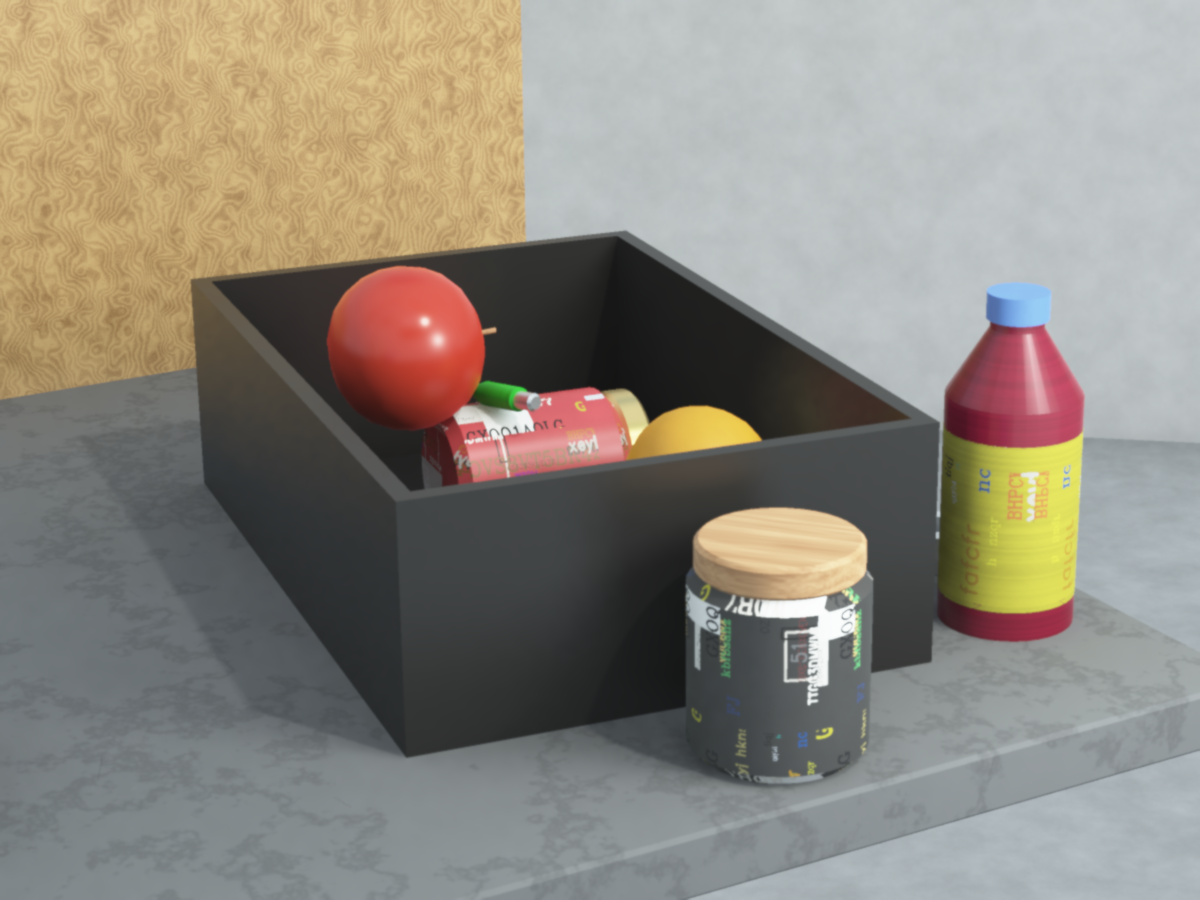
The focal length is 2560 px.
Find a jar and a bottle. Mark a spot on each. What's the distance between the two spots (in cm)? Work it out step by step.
Jar: pixel (778, 645), depth ~ 106.8 cm
Bottle: pixel (1010, 478), depth ~ 120.6 cm
Gap across the image ~ 13.7 cm
Depth gap = 120.6 - 106.8 = 13.8 cm
Distance = sqrt(gap across the image**2 + depth gap**2) = sqrt(13.7**2 + 13.8**2) = 19.4 cm
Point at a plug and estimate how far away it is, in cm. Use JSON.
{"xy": [506, 397], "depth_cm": 130.8}
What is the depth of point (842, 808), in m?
1.09
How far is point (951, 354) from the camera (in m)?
3.77
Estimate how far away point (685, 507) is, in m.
1.14
